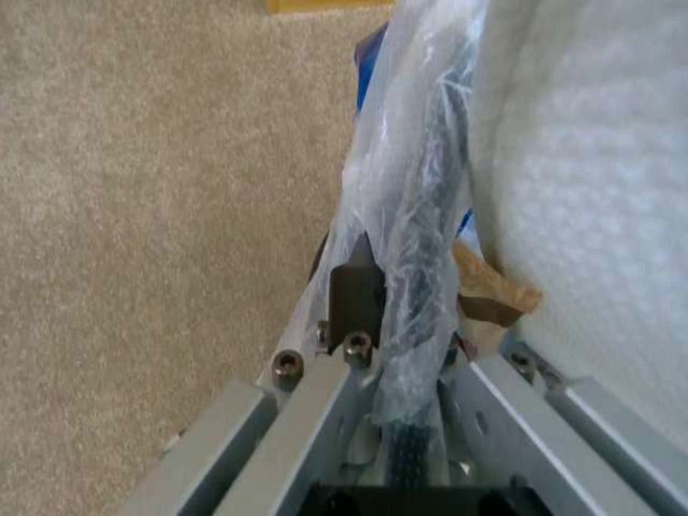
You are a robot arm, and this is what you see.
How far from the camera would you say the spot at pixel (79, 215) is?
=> Approximately 0.406m
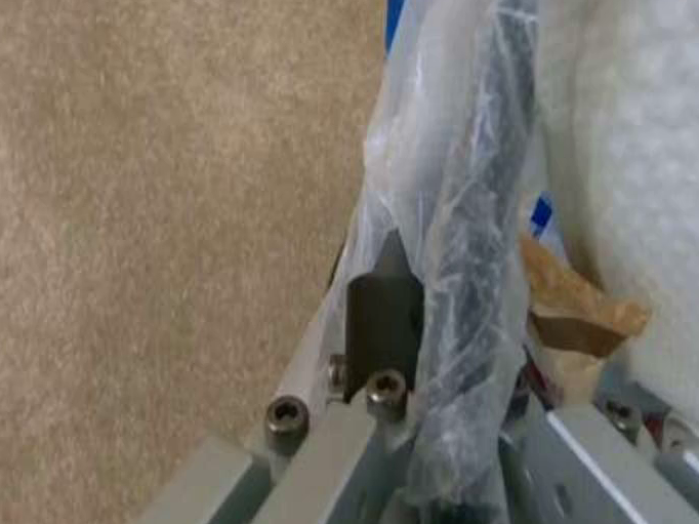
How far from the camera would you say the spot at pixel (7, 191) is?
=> Approximately 0.421m
